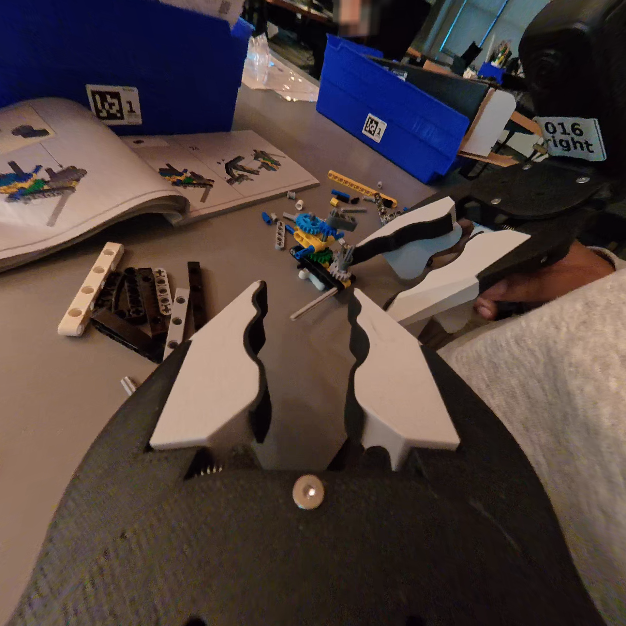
### I'd like to know which is nearer the camera: point 567,173 or point 599,16. Answer in a sentence.
Between point 599,16 and point 567,173, the nearer to the camera turns out to be point 599,16.

### Point 415,505 — depth? Answer in a sentence.
The camera's distance to point 415,505 comes out to 4.8 centimeters.

### Depth to point 390,423, please. Answer in a sentence.
Point 390,423 appears at a camera distance of 6.7 centimeters.

### Which object, point 495,431 or point 497,137, has more distance to the camera? Answer in a sentence.
Depth comparison of point 495,431 and point 497,137: the farther is point 497,137.

### What distance is point 132,403 from the camera at? Answer in a sentence.
The distance from the camera to point 132,403 is 7.1 centimeters.

### If I drew a straight line from point 567,173 to point 390,423, how long would it be? Answer in a sentence.
A straight line from point 567,173 to point 390,423 would be 20.6 centimeters long.

